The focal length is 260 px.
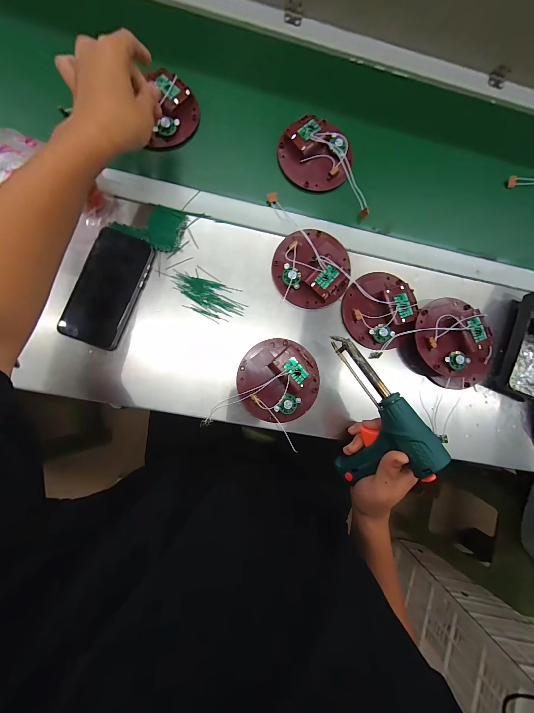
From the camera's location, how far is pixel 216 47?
45.7 centimetres

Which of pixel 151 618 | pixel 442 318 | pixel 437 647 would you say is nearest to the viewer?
pixel 151 618

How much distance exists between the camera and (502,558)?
722 millimetres

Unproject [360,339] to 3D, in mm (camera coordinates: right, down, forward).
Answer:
(147, -27, 402)

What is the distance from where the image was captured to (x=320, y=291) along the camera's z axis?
0.385 m

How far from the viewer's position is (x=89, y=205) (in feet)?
1.200

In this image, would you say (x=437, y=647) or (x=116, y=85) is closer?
(x=116, y=85)

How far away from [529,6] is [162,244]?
1.149 m

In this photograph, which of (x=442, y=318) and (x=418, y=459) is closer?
(x=418, y=459)

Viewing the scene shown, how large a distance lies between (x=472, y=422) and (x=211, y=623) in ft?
1.505

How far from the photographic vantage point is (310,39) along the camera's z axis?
1.498ft

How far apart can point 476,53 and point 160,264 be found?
45.68 inches

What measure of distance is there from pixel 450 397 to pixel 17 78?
1.736m

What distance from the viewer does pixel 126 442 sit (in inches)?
38.27

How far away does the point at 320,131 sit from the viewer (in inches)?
16.08

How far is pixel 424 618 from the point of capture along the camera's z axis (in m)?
0.893

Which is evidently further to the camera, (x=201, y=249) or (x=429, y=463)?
(x=201, y=249)

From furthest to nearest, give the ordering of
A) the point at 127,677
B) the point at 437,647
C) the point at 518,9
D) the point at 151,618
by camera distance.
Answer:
the point at 437,647 > the point at 518,9 > the point at 151,618 > the point at 127,677

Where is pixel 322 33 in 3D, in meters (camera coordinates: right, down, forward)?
(0.098, -0.574, 0.456)

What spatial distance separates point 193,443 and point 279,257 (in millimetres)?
302

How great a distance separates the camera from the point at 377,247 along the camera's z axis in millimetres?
441

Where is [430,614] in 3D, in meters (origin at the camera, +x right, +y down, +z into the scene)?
(0.559, 0.879, 0.875)

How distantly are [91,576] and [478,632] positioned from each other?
1.067 meters
